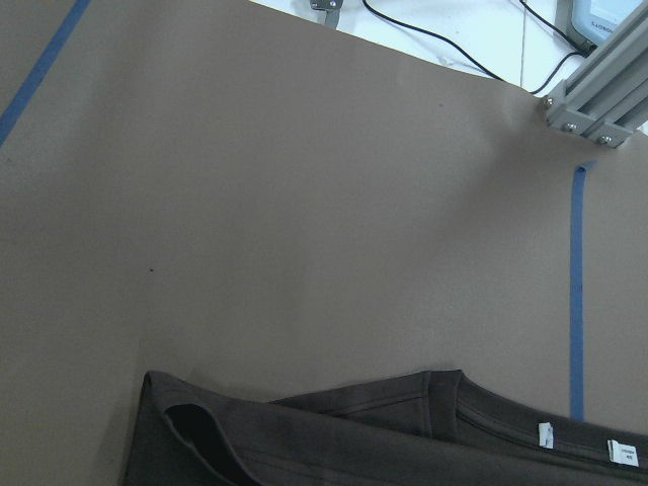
Q1. i need the depth for pixel (496, 355)
[cm] Leave out the unit.
A1. 30.6

Q2. Measure how far pixel (560, 99) and pixel (196, 333) are from each other. [cm] Leave out the unit.
A2. 32.5

Q3. distance camera pixel (560, 99)
[cm] Leave out the unit.
A3. 37.2

Q4. Compared to pixel (196, 333), how much farther from the lens is pixel (106, 17)? [cm] Leave out the unit.
A4. 6.9

Q5. In this picture, how far from the camera is pixel (148, 232)? [cm] Leave out the unit.
A5. 28.9

Q6. Could you estimate how far pixel (39, 253) is from the camera? [cm] Leave out the unit.
A6. 27.2

Q7. Would you say pixel (223, 282) sits under 22 cm away from the camera?
A7. no

